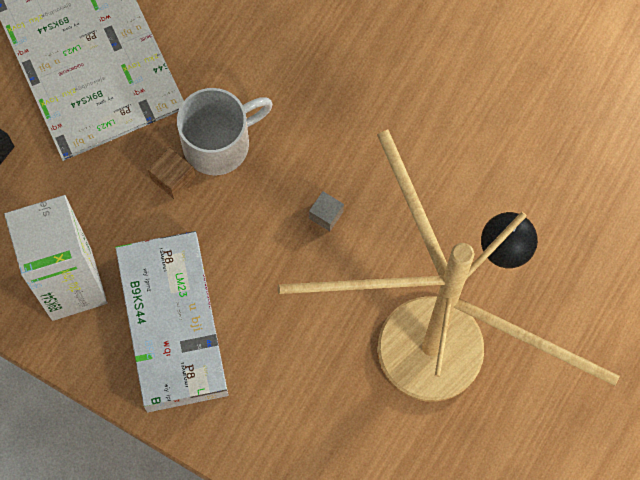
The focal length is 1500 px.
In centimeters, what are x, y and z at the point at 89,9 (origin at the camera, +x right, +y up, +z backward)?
(-28.0, 28.0, -182.7)

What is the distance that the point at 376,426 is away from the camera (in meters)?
1.69

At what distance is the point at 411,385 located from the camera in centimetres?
168.7

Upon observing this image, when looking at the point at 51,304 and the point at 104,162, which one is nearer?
the point at 51,304

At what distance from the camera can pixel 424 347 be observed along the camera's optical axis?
1.68m

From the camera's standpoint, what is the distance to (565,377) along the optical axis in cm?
170.5

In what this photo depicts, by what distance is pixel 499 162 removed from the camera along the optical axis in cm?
178.1

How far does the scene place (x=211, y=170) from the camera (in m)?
1.76

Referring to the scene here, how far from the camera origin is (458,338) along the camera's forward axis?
1.70m

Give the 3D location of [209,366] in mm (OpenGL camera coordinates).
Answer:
(-122, -140, -1667)

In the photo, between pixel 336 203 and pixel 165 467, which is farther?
pixel 165 467

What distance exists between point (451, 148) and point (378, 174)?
0.09 meters

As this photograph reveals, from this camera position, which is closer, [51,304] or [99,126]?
[51,304]

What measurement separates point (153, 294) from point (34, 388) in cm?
91.9

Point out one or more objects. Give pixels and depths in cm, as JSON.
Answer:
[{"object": "cube", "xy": [171, 172], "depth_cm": 173.5}, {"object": "box", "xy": [171, 322], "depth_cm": 168.1}]

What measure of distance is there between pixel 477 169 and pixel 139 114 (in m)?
0.41

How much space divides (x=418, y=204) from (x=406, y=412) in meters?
0.33

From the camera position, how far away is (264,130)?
179.1cm
